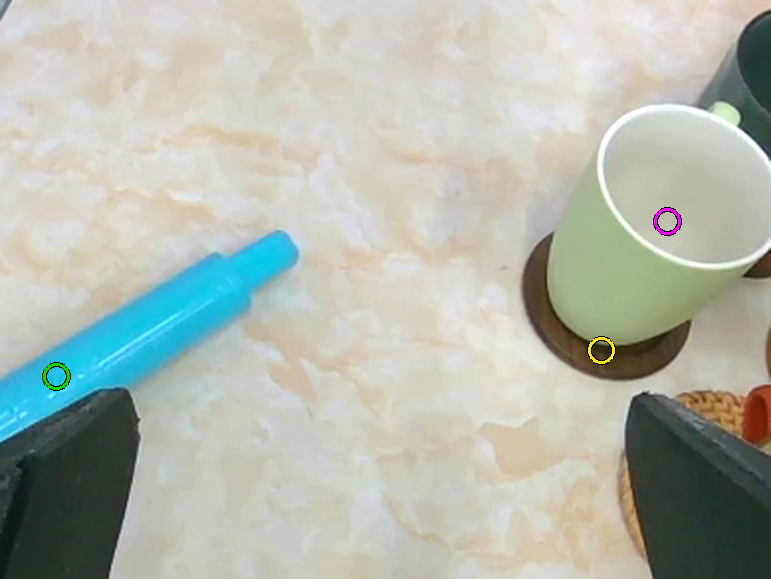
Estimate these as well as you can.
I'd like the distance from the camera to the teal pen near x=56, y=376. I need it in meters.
About 0.359m
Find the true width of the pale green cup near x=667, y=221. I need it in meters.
About 0.075m
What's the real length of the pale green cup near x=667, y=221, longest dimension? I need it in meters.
About 0.116m
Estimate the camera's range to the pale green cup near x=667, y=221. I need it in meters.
About 0.409m
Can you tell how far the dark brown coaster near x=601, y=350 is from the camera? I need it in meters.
About 0.426m
